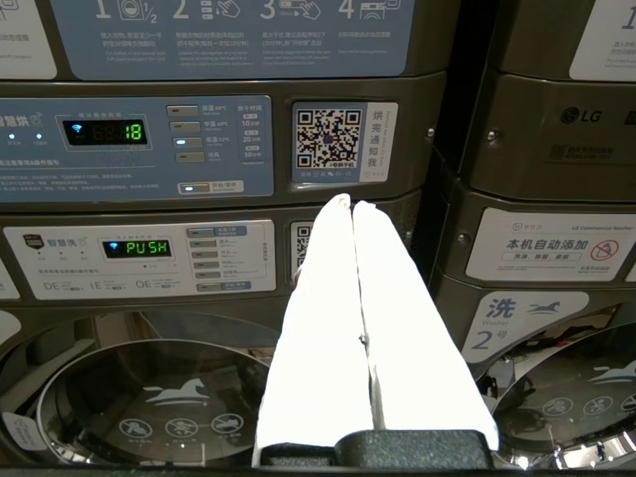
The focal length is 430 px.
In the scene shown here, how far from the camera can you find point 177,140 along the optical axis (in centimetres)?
39.1

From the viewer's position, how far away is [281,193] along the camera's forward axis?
44.4 centimetres

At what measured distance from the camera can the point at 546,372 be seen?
2.271 ft

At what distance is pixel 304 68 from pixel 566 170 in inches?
11.51

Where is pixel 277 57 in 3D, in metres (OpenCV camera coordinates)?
(-0.034, -0.151, 0.363)

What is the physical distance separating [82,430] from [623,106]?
84.9 cm

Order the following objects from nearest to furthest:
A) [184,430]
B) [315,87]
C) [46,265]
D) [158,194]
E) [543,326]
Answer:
1. [315,87]
2. [158,194]
3. [46,265]
4. [543,326]
5. [184,430]

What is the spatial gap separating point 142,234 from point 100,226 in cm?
4.1

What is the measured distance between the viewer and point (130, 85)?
1.177ft

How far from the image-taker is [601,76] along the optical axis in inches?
15.60

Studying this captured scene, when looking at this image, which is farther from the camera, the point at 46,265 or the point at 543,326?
the point at 543,326

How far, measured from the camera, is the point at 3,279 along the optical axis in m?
0.476

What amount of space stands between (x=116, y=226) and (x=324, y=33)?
27.5 cm

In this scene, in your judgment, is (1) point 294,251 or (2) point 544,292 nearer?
(1) point 294,251

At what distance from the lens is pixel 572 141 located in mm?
435

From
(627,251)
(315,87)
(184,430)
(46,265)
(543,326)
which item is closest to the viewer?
(315,87)

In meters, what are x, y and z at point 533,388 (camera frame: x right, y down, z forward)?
(0.355, 0.247, 0.714)

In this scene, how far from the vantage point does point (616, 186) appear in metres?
0.469

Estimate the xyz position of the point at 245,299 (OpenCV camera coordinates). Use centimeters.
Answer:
(-8.8, 7.4, 52.4)

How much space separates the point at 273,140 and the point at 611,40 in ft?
1.004

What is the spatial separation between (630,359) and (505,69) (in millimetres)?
563

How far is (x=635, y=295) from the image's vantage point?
0.576 m

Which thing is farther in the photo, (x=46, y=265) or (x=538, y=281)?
(x=538, y=281)
